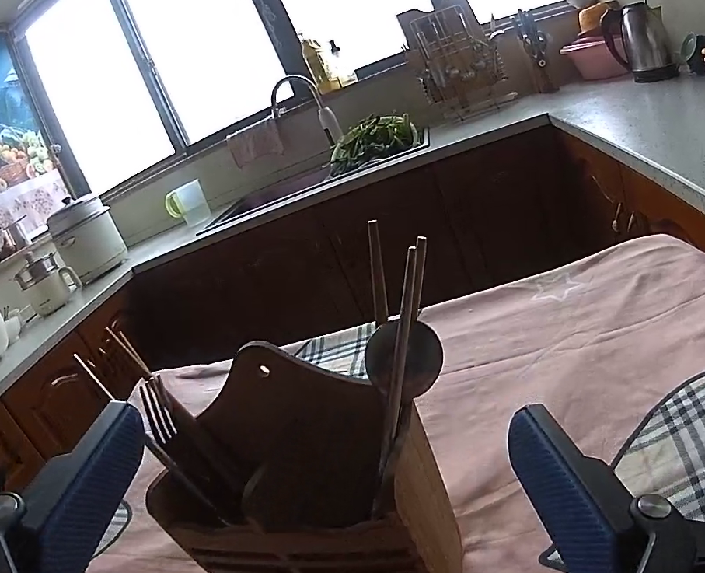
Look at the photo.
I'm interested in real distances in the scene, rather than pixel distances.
> Any idea how far the point at (344, 565) is from the point at (483, 154)? Roughly is fine.
Just about 119 cm.
> Is the point at (185, 85) nearer than 100 cm to the camera or not? (yes/no)
no
> Depth estimate for the point at (127, 232), please. Roughly is fine.
217 cm, roughly.
